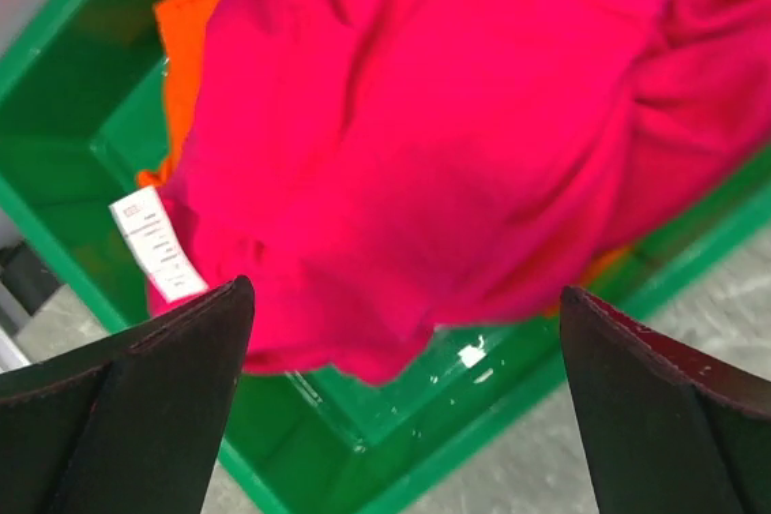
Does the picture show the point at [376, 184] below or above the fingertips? above
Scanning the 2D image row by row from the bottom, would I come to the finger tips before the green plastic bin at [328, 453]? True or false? false
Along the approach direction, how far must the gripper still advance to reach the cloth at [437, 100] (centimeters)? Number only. 6.1
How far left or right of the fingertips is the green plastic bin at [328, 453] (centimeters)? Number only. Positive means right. -4.1
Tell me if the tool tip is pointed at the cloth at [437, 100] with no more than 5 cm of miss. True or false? true
